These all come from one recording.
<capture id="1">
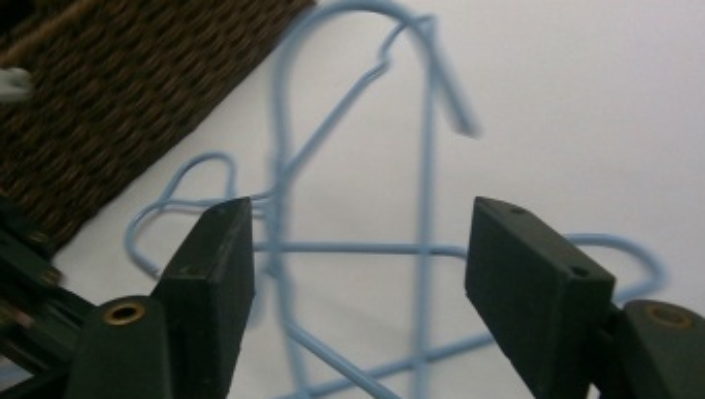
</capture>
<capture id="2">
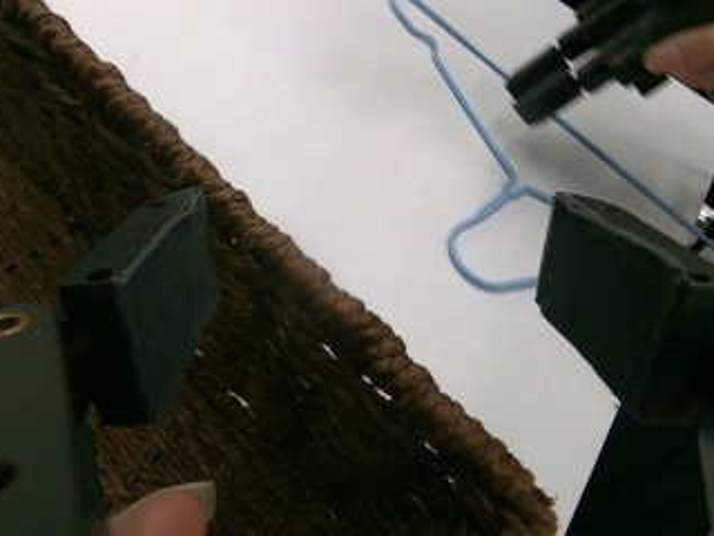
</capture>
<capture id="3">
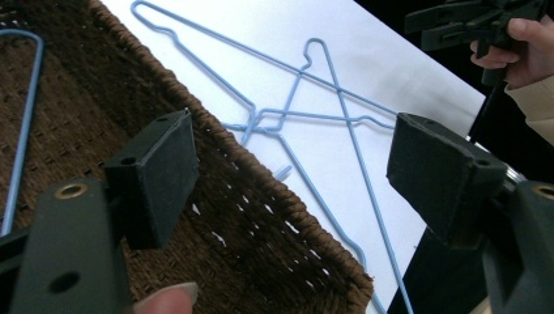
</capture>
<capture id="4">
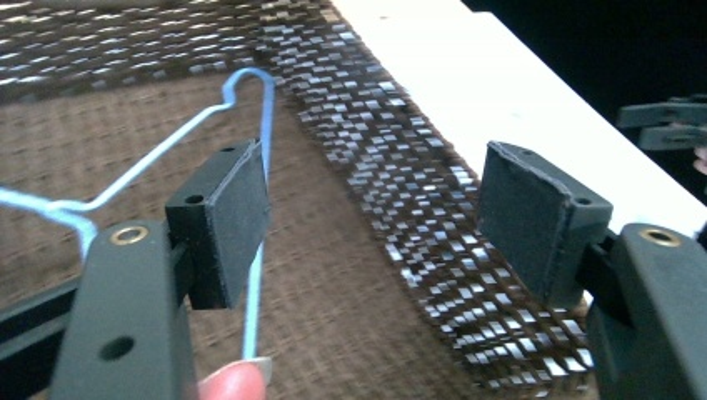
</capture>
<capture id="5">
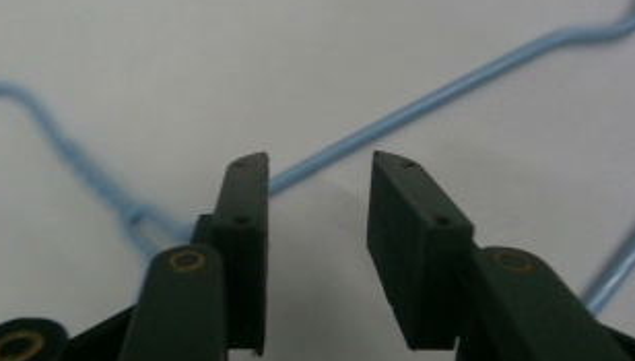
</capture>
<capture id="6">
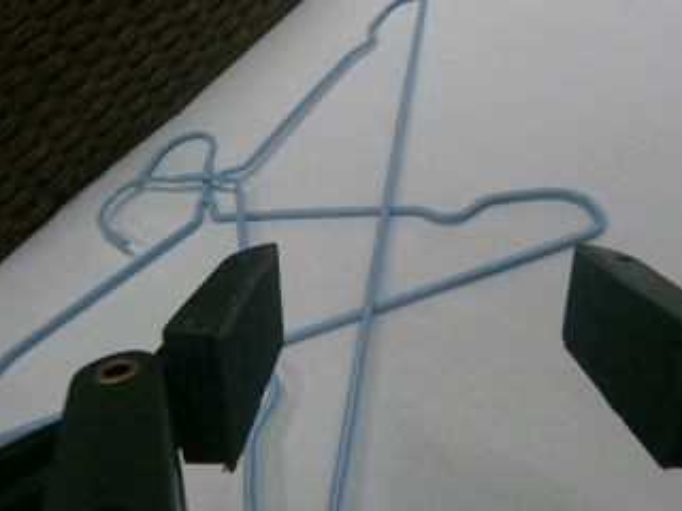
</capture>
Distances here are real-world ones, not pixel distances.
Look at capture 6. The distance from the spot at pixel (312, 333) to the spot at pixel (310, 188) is 9.8 cm.
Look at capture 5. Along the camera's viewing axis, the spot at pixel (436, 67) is 14.0 cm out.
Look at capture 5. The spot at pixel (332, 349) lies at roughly 13.1 cm from the camera.
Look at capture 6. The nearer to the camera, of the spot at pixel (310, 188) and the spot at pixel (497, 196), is the spot at pixel (497, 196).
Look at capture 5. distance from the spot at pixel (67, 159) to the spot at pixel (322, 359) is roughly 10.5 cm
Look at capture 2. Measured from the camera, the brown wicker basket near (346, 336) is 10.7 cm away.
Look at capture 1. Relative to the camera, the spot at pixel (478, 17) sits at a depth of 37.3 cm.
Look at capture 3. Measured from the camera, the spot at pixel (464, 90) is 52.7 cm away.
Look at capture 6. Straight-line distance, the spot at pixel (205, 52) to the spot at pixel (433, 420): 33.6 cm.
